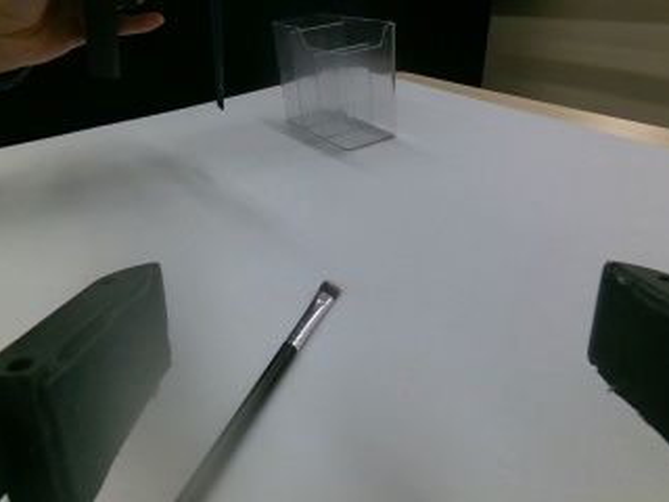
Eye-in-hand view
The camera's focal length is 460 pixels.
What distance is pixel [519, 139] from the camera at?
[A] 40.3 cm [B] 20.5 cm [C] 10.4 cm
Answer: A
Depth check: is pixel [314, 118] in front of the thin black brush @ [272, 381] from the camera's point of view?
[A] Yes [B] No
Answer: B
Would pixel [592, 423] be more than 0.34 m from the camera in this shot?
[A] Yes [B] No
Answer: B
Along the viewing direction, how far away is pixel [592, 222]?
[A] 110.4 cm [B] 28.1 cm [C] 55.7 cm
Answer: B
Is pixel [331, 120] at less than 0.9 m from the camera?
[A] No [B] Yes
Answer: B
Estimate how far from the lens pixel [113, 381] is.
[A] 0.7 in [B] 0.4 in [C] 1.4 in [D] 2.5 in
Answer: D
